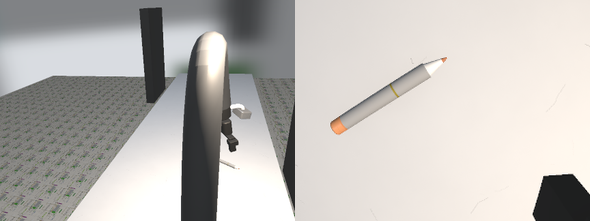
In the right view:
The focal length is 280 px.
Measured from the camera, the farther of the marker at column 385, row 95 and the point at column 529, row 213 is the point at column 529, row 213.
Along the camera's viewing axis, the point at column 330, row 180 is 20.4 centimetres out.
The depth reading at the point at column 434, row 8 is 18.8 centimetres.
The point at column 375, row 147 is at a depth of 20.2 centimetres.
